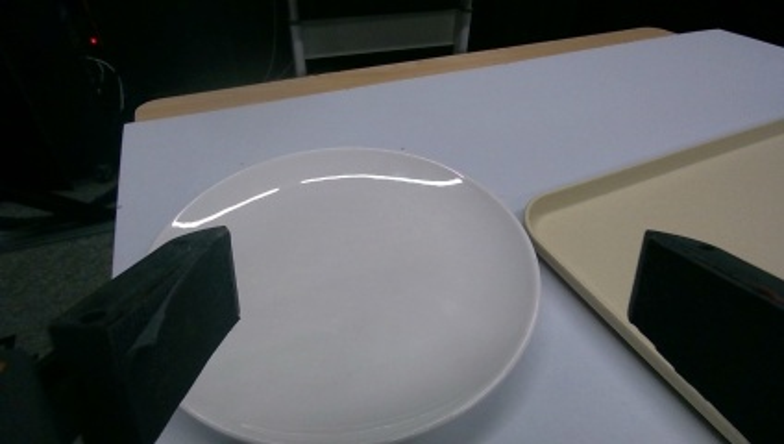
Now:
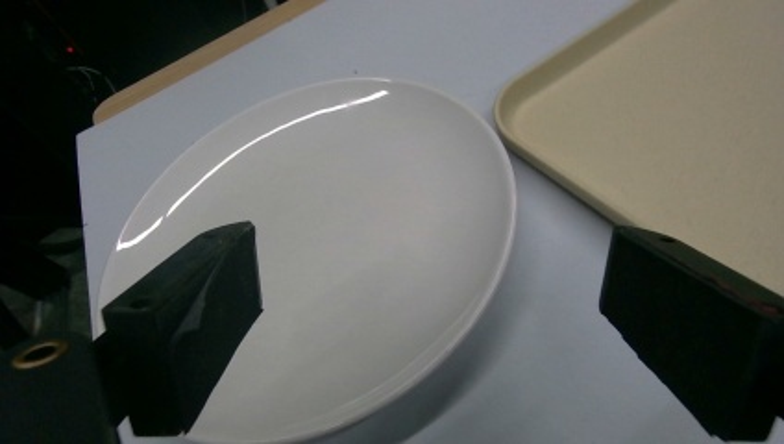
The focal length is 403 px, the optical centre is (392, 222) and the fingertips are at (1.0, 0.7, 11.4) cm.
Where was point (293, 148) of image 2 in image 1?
[331, 199]
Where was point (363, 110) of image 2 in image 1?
[403, 184]
